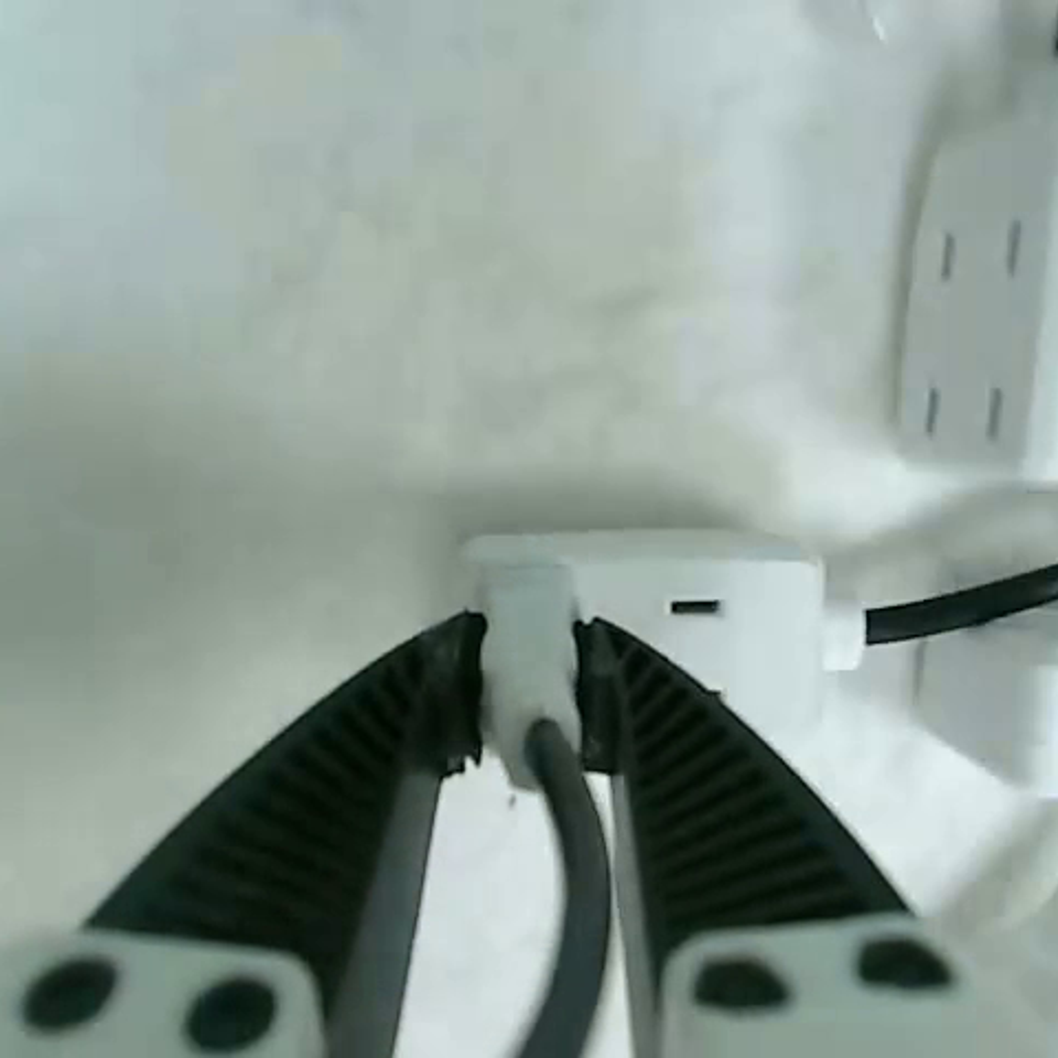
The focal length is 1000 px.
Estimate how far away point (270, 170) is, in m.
0.14
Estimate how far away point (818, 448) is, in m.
0.16
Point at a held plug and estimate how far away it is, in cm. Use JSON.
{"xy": [521, 598], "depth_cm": 13.3}
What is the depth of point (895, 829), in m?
0.17
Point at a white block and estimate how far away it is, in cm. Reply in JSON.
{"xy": [697, 620], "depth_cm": 15.7}
